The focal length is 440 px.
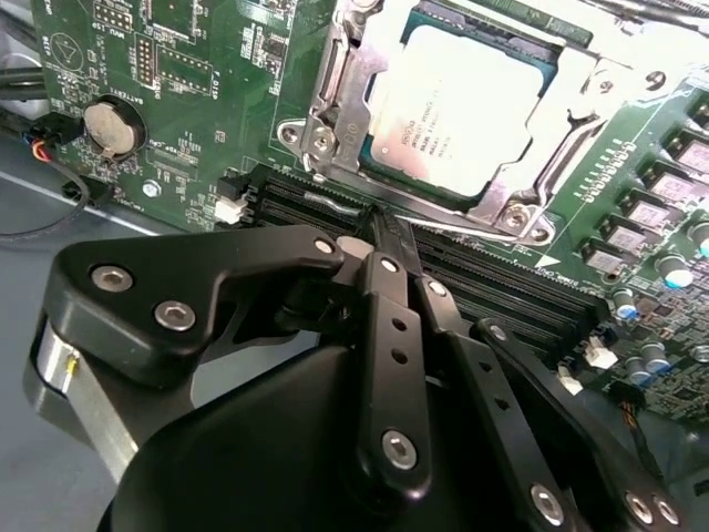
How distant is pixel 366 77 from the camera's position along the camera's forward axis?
0.129 meters

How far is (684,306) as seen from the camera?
16.0 cm

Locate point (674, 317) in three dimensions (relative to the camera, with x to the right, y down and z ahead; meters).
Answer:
(0.121, 0.021, 0.164)

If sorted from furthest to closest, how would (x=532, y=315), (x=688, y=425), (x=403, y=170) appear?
(x=688, y=425)
(x=532, y=315)
(x=403, y=170)

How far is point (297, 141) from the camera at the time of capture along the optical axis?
154 millimetres

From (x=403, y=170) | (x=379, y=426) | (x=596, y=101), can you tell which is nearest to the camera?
(x=379, y=426)

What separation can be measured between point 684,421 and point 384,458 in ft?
0.664

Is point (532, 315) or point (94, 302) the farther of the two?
point (532, 315)

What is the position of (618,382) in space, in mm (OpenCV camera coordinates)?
(116, 53, 190)

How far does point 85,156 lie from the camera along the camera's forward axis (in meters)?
0.183

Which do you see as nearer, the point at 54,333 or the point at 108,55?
the point at 54,333

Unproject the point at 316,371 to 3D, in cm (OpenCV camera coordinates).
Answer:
(-0.7, 2.1, 8.3)

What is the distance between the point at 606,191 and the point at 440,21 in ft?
0.248

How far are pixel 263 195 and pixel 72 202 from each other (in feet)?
0.305

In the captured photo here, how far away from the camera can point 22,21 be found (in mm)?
170

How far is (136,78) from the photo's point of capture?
155mm

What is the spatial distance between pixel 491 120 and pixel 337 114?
4.7 centimetres

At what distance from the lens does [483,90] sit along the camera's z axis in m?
0.123

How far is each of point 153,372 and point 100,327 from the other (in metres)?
0.011

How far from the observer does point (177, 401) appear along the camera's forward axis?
0.237ft

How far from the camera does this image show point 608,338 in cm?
15.7

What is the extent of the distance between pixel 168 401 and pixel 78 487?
0.074 m

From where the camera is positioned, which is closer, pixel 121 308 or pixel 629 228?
pixel 121 308
